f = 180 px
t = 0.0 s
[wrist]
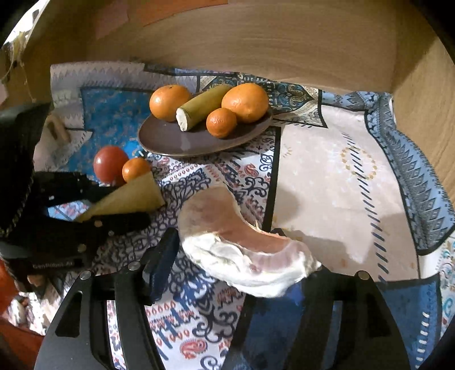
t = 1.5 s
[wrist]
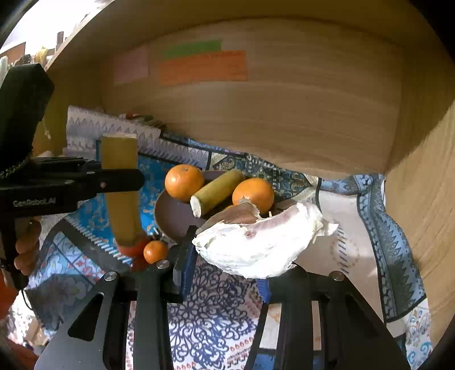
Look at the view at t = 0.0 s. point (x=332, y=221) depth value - 125 mm
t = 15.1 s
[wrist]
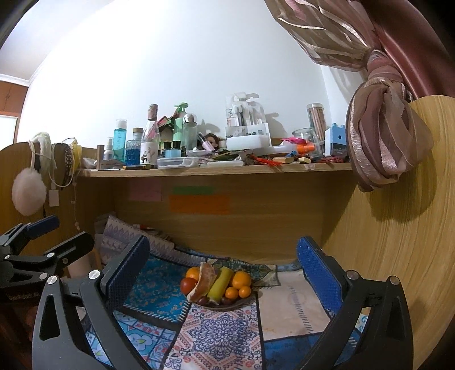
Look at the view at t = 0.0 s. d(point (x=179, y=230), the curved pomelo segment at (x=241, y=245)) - 45 mm
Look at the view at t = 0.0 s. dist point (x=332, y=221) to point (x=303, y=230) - 30 mm
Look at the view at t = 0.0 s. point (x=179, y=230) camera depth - 111 mm
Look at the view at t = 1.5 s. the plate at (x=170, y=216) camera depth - 269 mm
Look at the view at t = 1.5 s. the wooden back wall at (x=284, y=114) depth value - 292 mm
